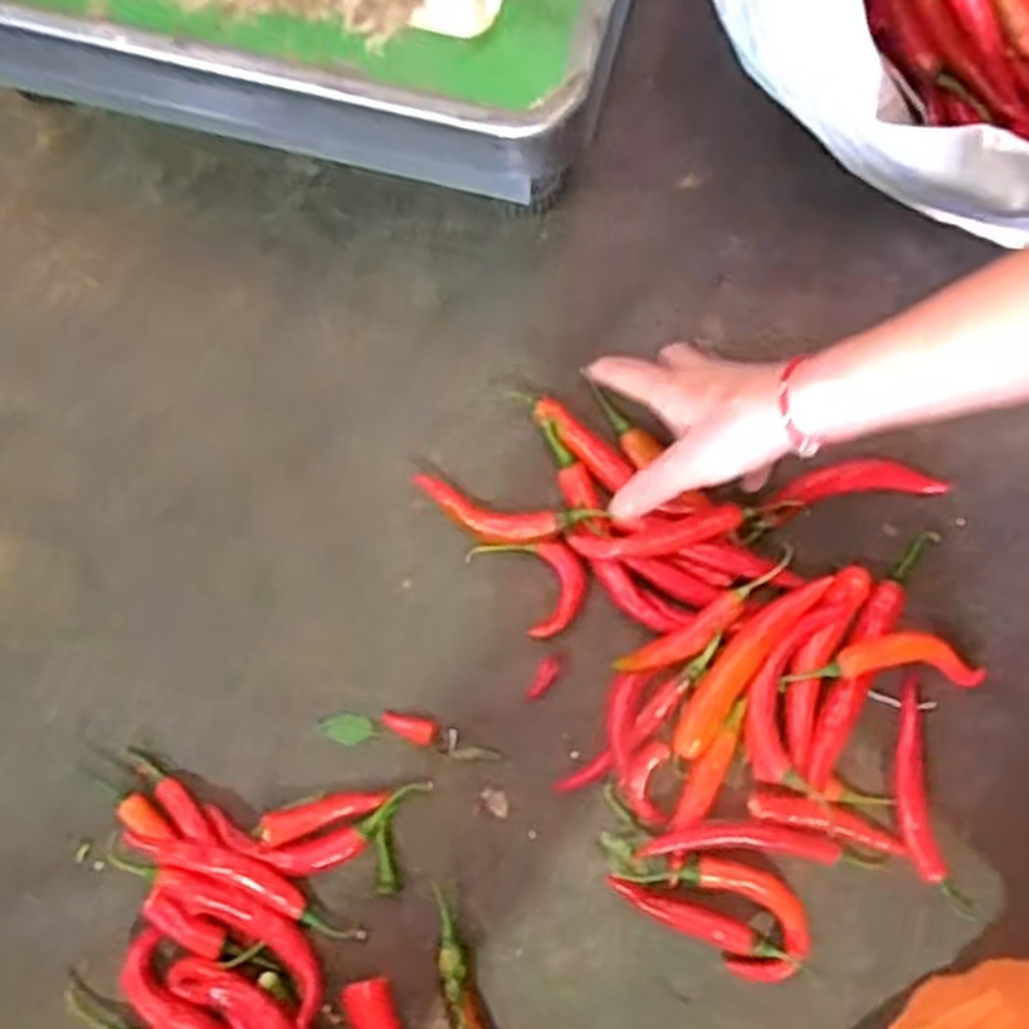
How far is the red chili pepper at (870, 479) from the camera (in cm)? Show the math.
Endpoints: (769, 500), (949, 486)
Real size ≈ 11.0 cm
Size in the image = √((949 − 769)² + (500 − 486)²) = 181 px
Focal length ≈ 950 px
Distance = focal length × real size / size in the image = 950 × 11.0 / 181 = 57.7 cm
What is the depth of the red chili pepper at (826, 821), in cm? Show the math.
Endpoints: (747, 802), (902, 843)
Real size ≈ 9.1 cm
Size in the image = √((902 − 747)² + (843 − 802)²) = 160 px
Distance = focal length × real size / size in the image = 950 × 9.1 / 160 = 54.0 cm
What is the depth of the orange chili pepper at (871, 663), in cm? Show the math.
Endpoints: (784, 677), (984, 680)
Real size ≈ 11.5 cm
Size in the image = √((984 − 784)² + (680 − 677)²) = 200 px
Distance = focal length × real size / size in the image = 950 × 11.5 / 200 = 54.6 cm
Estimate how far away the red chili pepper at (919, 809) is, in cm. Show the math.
Endpoints: (910, 677), (971, 914)
Real size ≈ 13.9 cm
Size in the image = √((971 − 910)² + (914 − 677)²) = 245 px
Distance = focal length × real size / size in the image = 950 × 13.9 / 245 = 53.9 cm
